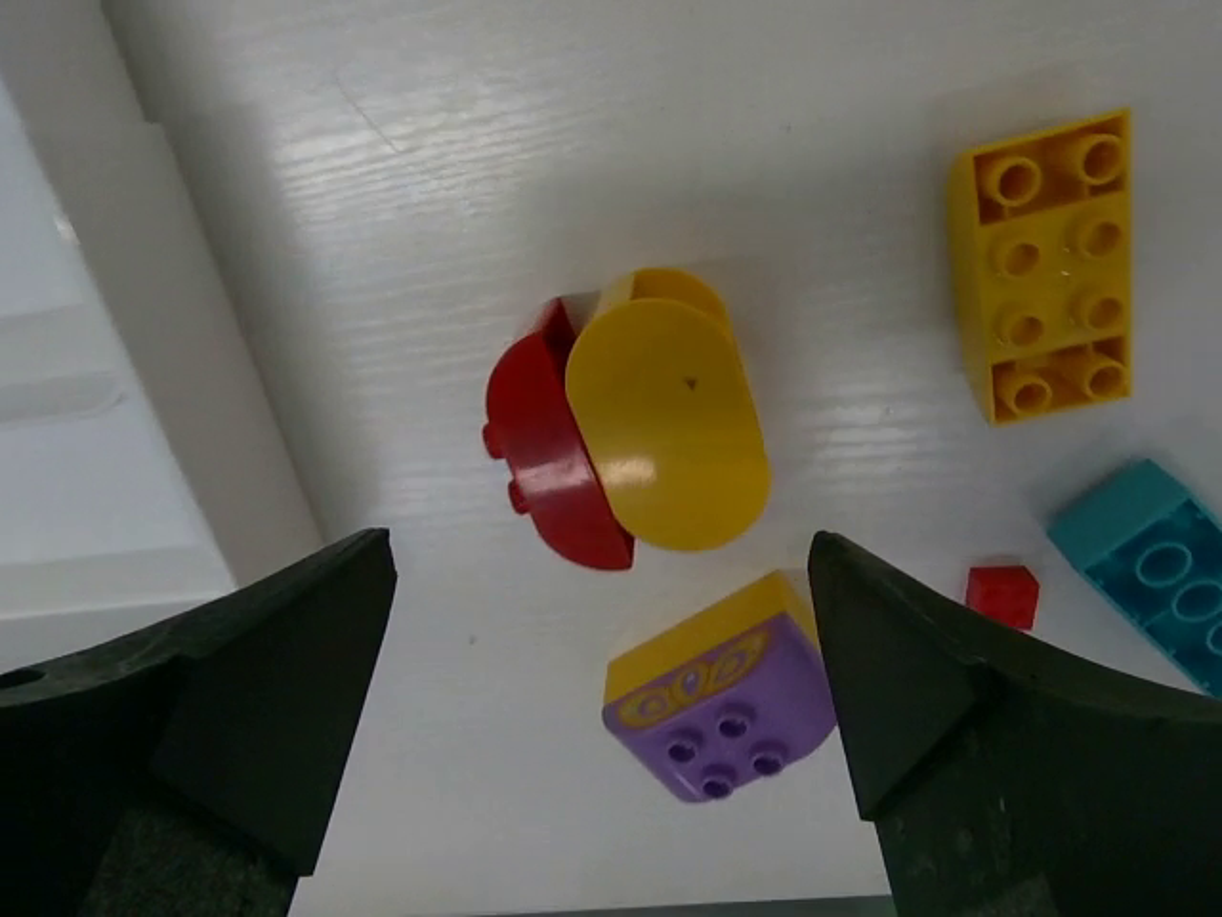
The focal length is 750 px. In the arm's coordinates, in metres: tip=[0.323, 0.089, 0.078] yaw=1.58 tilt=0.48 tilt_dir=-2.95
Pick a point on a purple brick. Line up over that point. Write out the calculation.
Purple brick: pixel (745, 730)
Spot straight below the gripper: (613, 492)
Error right in the picture ≈ 0.034 m
Error up in the picture ≈ -0.064 m
Picture right, in the arm's axes = (cos(yaw), sin(yaw)) = (cos(1.58), sin(1.58)) = (-0.009, 1.000)
Picture up, in the arm's axes = (-sin(yaw), cos(yaw)) = (-1.000, -0.009)
Move = error right × picture right + error up × picture up = 0.034 × (-0.009, 1.000) + (-0.064) × (-1.000, -0.009) = (0.064, 0.035) m
Goal = tip + move = (0.323, 0.089) + (0.064, 0.035) = (0.387, 0.124) m
Length of the move = √(0.064² + 0.035²) = 0.073 m
Lined up to begin with (within 0.02 m)? 0.073 ≥ 0.02, so no
